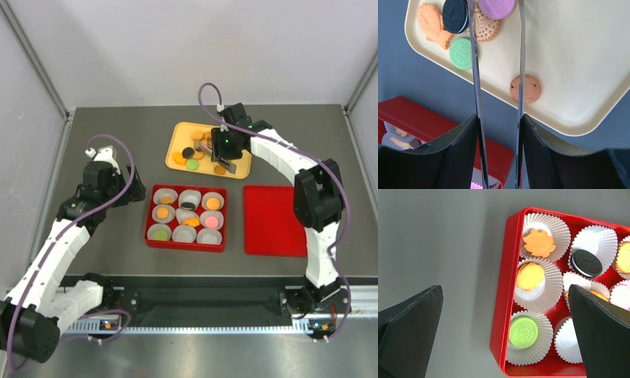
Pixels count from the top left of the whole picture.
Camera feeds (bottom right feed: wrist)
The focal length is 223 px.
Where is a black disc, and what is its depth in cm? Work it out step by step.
Position in the image: (586, 263)
Opposite edges: (572, 254), (600, 273)
Apparent size = sqrt((600 - 572)^2 + (273 - 254)^2) = 34 px
Physical size: about 4.8 cm
Depth = focal length * physical size / apparent size = 223 * 4.8 / 34 = 31.5 cm
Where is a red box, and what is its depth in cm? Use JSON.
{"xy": [512, 239], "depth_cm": 27.1}
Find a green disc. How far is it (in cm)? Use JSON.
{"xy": [523, 332], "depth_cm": 30.9}
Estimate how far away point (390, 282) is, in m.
0.27
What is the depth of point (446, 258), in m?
0.29
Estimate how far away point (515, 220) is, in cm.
26.9
